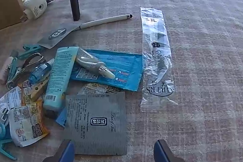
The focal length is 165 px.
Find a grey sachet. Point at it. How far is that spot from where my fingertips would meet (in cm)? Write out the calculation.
Where the fingertips would meet: pixel (115, 144), depth ≈ 12.9 cm
Grey sachet: pixel (97, 124), depth ≈ 18.6 cm
Ahead = object depth - fingertip depth = 18.6 - 12.9 = 5.7 cm
Right of the fingertips ≈ -2.0 cm
Down from the fingertips ≈ -0.8 cm
Total distance = sqrt(ahead^2 + right^2 + down^2) = sqrt(5.7^2 + (-2.0)^2 + (-0.8)^2) = 6.1 cm
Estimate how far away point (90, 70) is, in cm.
21.5
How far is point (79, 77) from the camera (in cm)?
22.4
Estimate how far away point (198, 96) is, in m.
0.195
